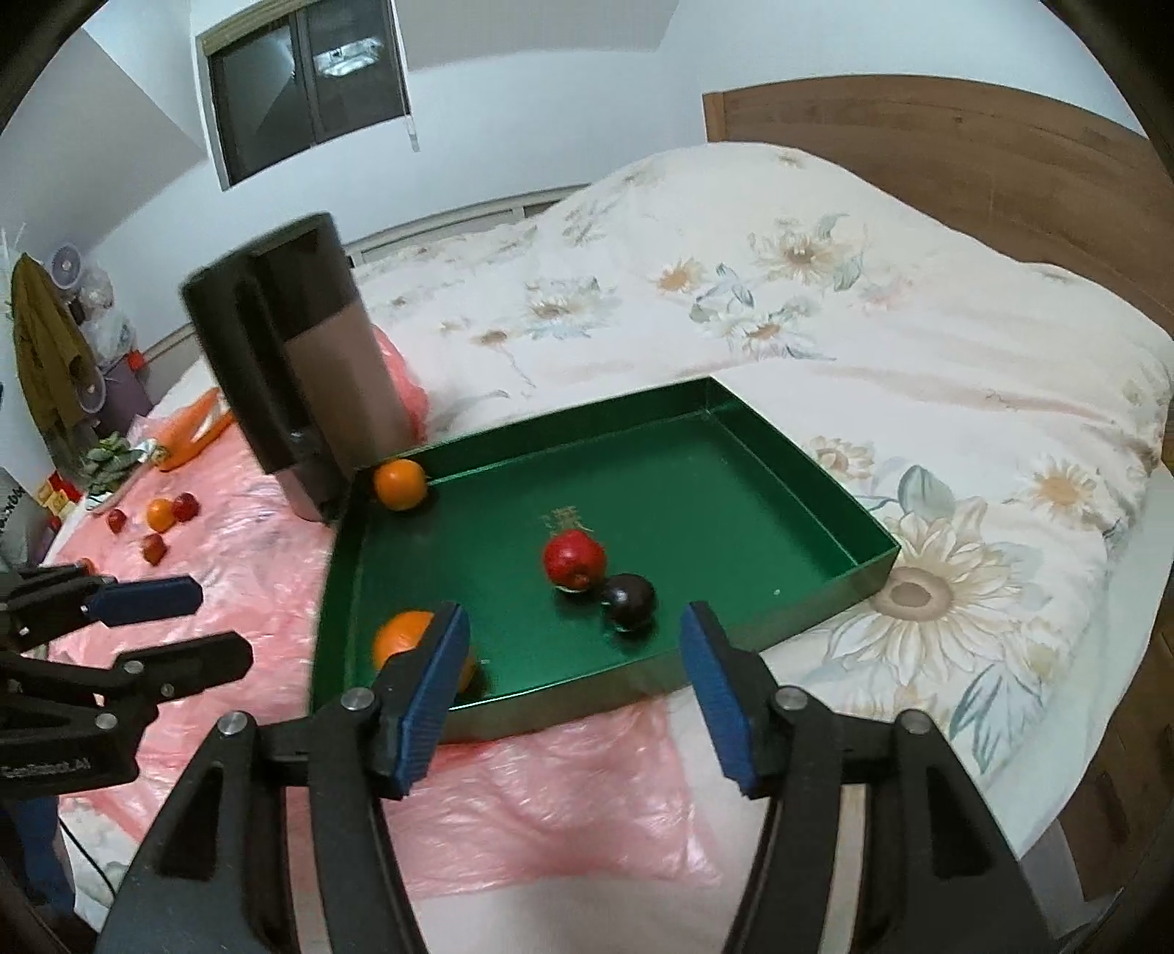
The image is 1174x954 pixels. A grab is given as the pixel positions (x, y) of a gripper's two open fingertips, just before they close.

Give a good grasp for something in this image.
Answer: [[582, 633], [676, 604]]

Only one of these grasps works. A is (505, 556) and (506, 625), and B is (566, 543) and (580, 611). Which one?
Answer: B

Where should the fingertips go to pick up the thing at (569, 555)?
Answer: [[539, 604], [610, 547]]

